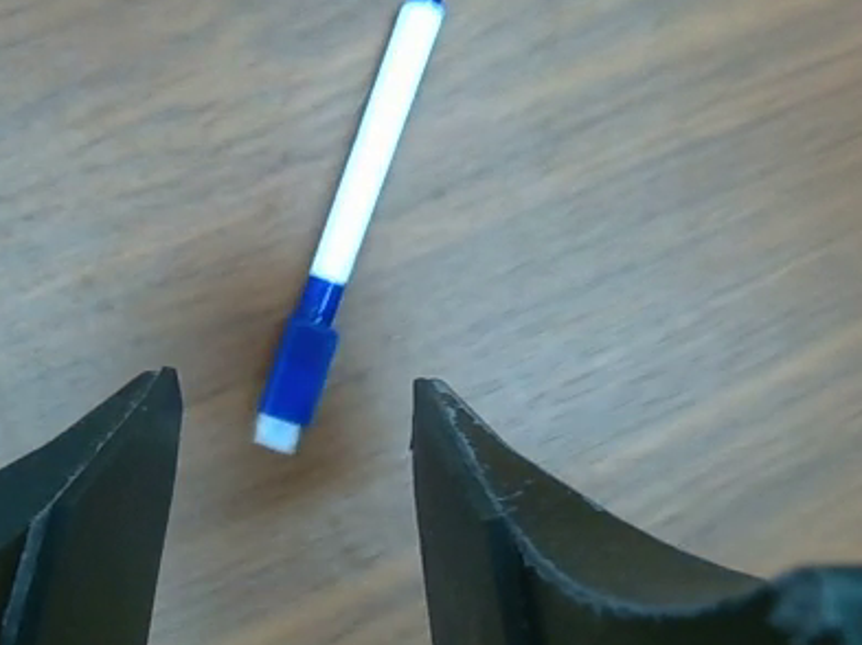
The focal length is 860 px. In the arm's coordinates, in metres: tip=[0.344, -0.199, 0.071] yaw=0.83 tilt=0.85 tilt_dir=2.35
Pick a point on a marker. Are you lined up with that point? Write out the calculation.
Marker: pixel (310, 336)
Where the gripper would land if it went straight down: (288, 365)
Error right in the image ≈ 0.005 m
Error up in the image ≈ 0.007 m
Image right, in the arm's axes = (cos(yaw), sin(yaw)) = (cos(0.83), sin(0.83)) = (0.675, 0.738)
Image up, in the arm's axes = (-sin(yaw), cos(yaw)) = (-0.738, 0.675)
Move = error right * image right + error up * image up = 0.005 * (0.675, 0.738) + 0.007 * (-0.738, 0.675) = (-0.002, 0.008) m
Target = tip + move = (0.344, -0.199) + (-0.002, 0.008) = (0.342, -0.191) m
Length of the move = sqrt((-0.002)^2 + 0.008^2) = 0.008 m
Lined up (within 0.02 m)? 0.008 < 0.02, so yes
